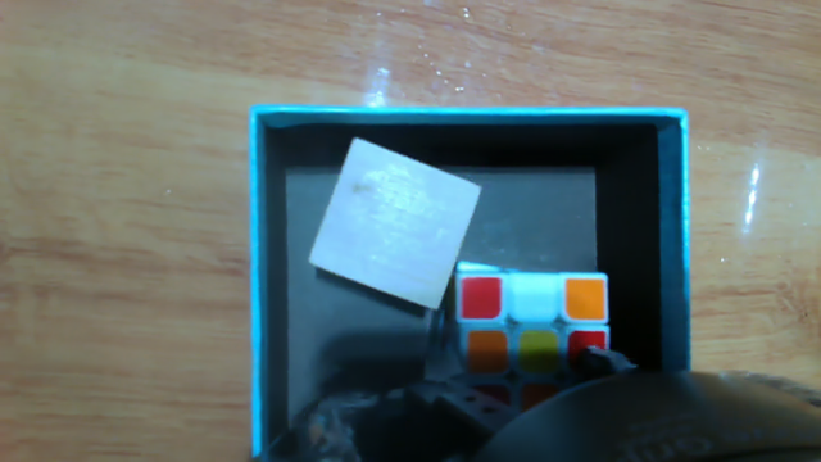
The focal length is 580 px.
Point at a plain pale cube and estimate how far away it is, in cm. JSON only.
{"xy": [394, 221], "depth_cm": 20.4}
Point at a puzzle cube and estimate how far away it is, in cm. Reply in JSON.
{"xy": [531, 325], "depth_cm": 19.2}
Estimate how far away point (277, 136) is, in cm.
21.8
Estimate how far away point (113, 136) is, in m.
0.255
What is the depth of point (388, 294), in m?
0.260
